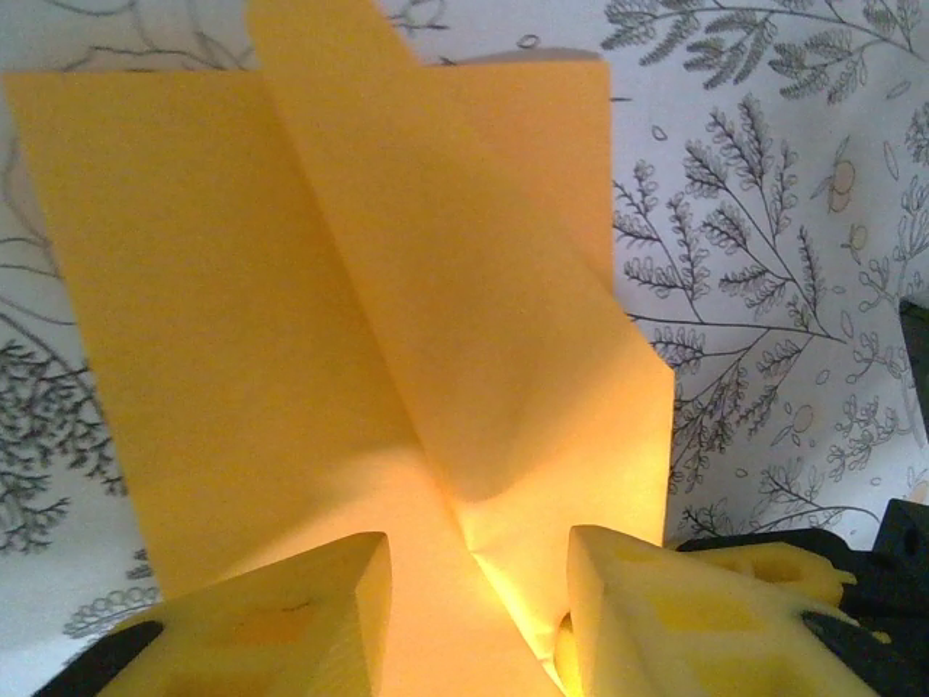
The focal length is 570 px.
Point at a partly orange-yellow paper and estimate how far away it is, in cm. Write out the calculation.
Pixel: (350, 330)
Endpoints: (113, 431), (606, 290)
Size in the image = √((606 − 113)² + (431 − 290)²) = 513 px
Real size ≈ 9.2 cm
Distance from the camera = focal length × real size / size in the image = 570 × 9.2 / 513 = 10.2 cm
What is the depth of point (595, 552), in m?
0.079
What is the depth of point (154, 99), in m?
0.079
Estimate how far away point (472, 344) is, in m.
0.107
